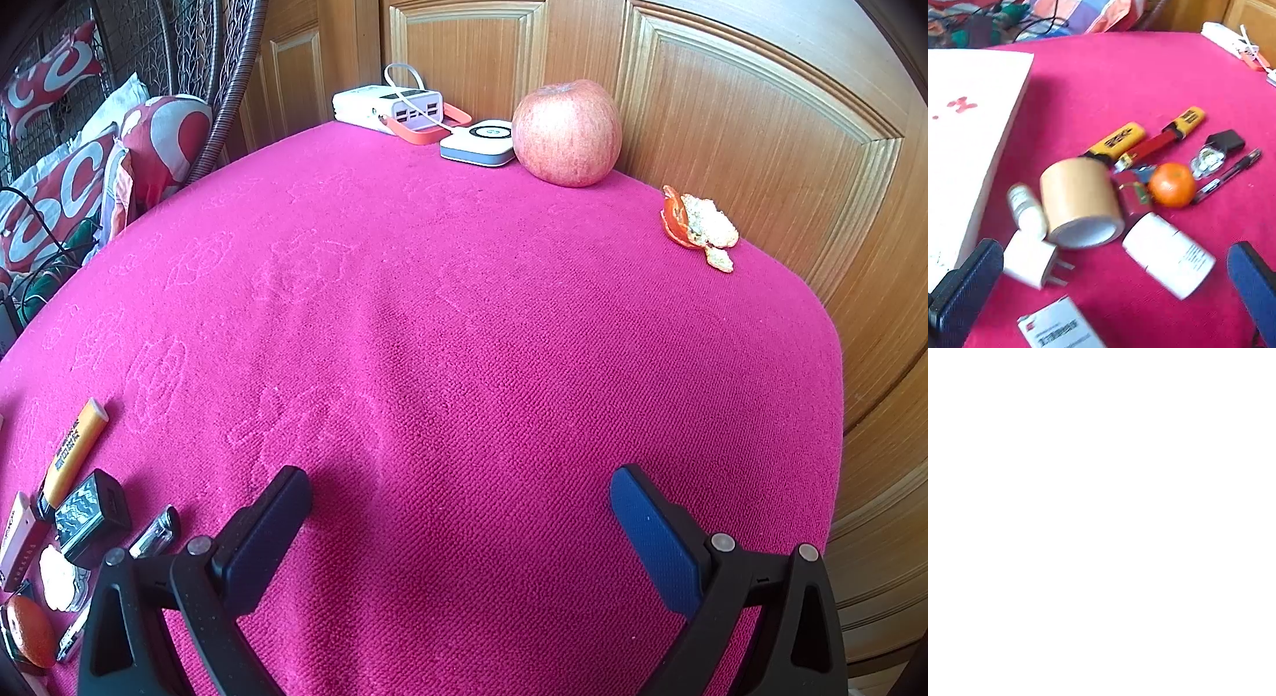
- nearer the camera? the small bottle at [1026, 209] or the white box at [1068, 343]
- Between the small bottle at [1026, 209] and the white box at [1068, 343], the one closer to the camera is the white box.
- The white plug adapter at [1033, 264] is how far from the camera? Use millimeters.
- The white plug adapter at [1033, 264] is at a depth of 156 millimetres.
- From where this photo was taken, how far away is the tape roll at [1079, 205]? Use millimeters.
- The depth of the tape roll at [1079, 205] is 168 millimetres.
